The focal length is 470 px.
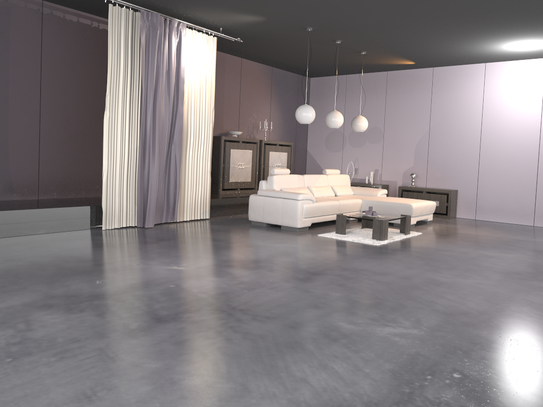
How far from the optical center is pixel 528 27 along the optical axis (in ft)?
21.5

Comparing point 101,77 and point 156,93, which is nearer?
point 156,93

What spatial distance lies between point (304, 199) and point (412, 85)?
15.4ft

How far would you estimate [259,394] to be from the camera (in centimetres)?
202

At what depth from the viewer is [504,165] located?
8741 millimetres

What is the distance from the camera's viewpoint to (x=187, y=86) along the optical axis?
22.7 ft

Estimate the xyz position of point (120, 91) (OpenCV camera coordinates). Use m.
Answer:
(-1.94, -1.14, 6.05)

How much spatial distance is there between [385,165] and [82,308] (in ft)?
26.8

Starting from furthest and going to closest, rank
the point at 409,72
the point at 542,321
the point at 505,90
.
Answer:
the point at 409,72 → the point at 505,90 → the point at 542,321

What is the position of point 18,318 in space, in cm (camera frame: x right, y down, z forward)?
(-149, 82, 277)

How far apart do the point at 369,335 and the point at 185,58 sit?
206 inches

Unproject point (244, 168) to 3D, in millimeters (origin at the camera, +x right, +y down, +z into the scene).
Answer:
(-530, -224, 9123)

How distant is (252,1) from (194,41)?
134cm

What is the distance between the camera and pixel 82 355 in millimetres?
2309

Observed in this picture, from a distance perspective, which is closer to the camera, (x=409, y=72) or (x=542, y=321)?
(x=542, y=321)

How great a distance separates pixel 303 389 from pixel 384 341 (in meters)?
0.79

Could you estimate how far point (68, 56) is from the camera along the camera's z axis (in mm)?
6665

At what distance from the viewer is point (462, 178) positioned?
30.2 ft

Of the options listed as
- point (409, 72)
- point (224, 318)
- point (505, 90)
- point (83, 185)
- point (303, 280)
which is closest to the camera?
point (224, 318)

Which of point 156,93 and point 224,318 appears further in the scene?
point 156,93

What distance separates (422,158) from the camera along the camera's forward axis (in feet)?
31.8

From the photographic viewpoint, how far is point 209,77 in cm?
725

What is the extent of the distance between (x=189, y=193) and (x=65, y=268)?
10.5 feet
